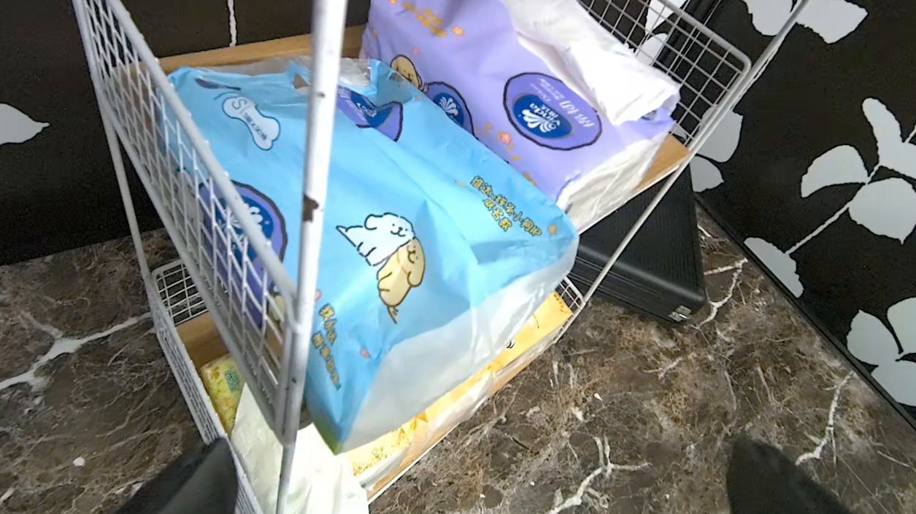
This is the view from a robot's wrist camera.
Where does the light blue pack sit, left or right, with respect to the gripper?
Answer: Left
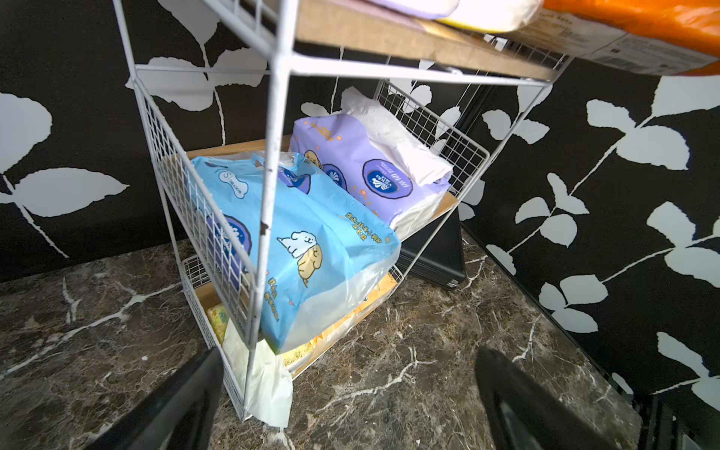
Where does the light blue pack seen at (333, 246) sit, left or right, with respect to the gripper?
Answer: Left
